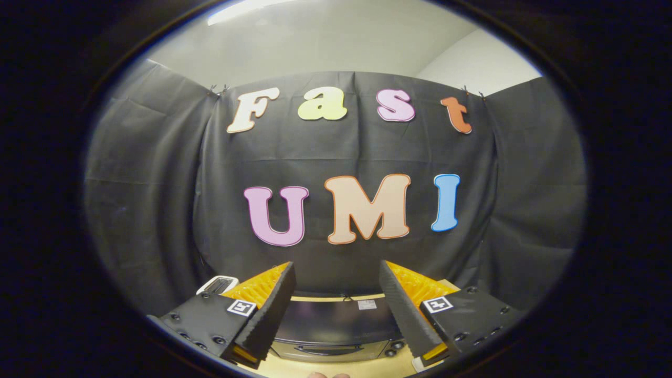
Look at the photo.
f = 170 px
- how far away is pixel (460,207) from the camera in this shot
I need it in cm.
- 69.7 centimeters.
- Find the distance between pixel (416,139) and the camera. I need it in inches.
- 26.9 inches.
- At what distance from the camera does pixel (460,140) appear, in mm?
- 697 millimeters.
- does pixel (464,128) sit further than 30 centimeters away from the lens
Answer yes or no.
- Yes.
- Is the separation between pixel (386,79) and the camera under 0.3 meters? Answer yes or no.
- No.
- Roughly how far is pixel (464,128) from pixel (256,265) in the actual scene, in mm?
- 1333 millimeters.
